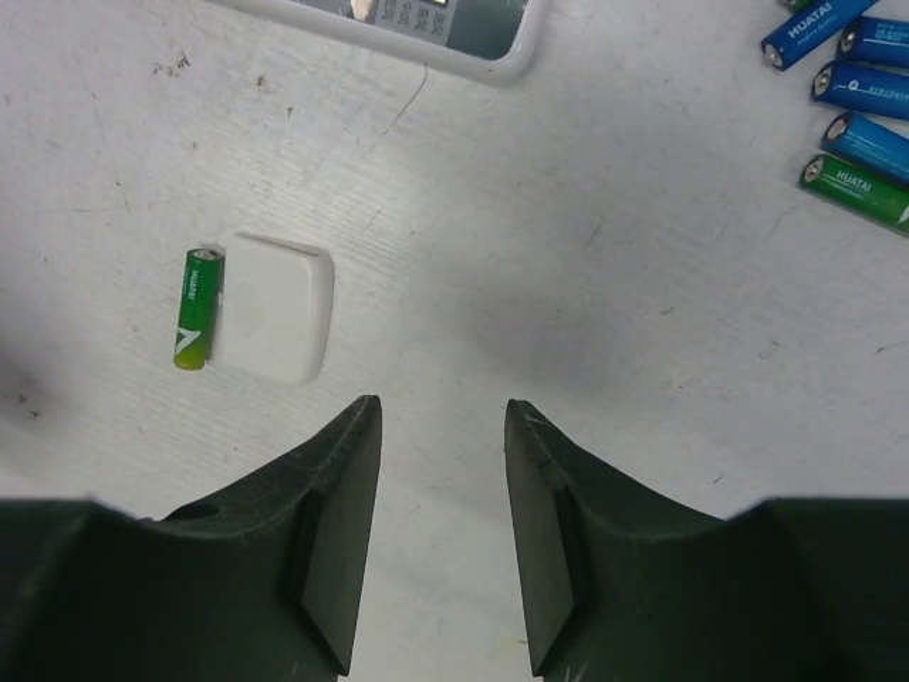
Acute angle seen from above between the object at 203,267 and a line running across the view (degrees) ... 73 degrees
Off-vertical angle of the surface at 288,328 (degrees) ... 87 degrees
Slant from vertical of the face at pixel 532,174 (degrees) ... 90 degrees
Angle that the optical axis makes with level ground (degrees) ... 65 degrees
